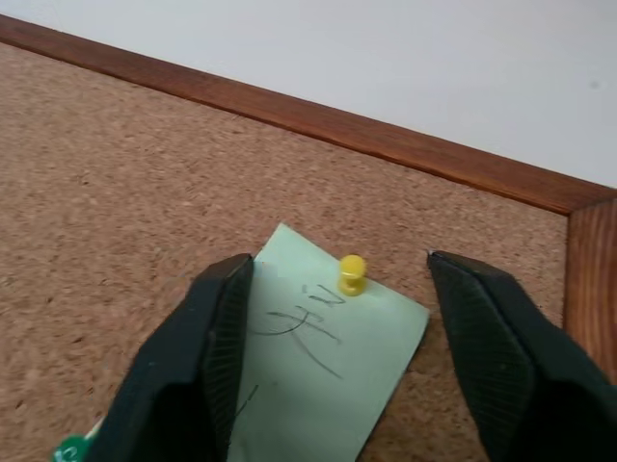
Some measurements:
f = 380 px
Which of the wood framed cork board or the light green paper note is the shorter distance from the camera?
The light green paper note
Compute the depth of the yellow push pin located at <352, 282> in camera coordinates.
Roughly 97 mm
